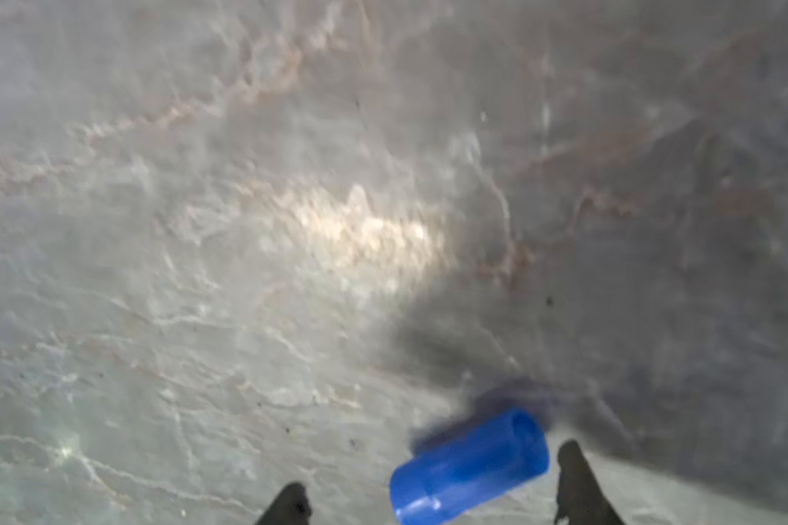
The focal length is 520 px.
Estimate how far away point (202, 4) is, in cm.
10.0
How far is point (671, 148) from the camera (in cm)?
8.3
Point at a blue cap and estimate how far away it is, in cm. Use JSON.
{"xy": [457, 475], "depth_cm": 10.6}
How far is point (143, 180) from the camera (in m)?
0.12
